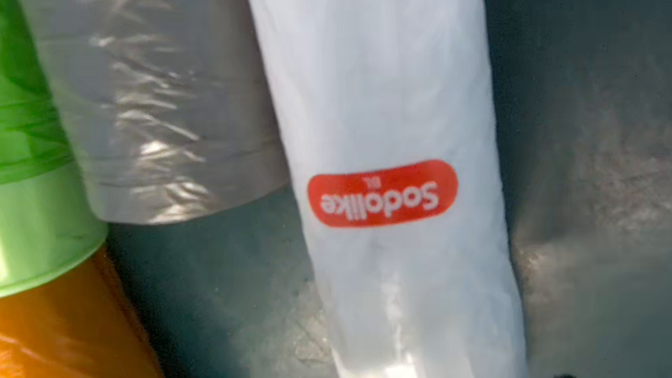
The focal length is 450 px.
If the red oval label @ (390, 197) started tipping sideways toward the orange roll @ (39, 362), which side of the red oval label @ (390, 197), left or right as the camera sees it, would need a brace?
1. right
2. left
2
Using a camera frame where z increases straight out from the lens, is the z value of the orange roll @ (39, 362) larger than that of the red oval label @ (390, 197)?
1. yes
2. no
1
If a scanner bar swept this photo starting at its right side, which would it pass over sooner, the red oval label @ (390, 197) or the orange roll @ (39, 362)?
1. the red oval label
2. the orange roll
1
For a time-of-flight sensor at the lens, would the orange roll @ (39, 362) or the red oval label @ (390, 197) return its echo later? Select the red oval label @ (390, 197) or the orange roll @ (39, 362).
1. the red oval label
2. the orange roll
2
